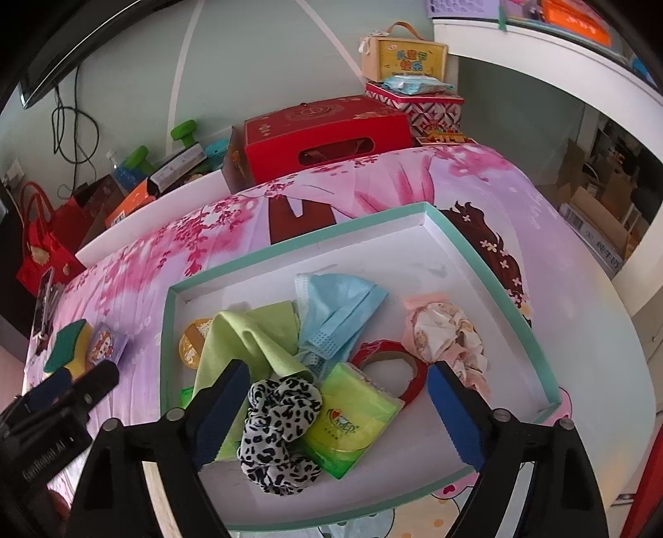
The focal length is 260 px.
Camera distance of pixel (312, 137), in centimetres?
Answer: That's 40.5 cm.
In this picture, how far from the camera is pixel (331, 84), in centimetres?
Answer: It's about 51.7 cm away.
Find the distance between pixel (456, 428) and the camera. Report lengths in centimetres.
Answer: Its depth is about 7.2 cm.
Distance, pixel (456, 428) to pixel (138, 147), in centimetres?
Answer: Around 77.5 cm, point to point.
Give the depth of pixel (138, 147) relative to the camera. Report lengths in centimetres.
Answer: It's roughly 42.6 cm from the lens.
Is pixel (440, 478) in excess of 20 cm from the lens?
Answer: no
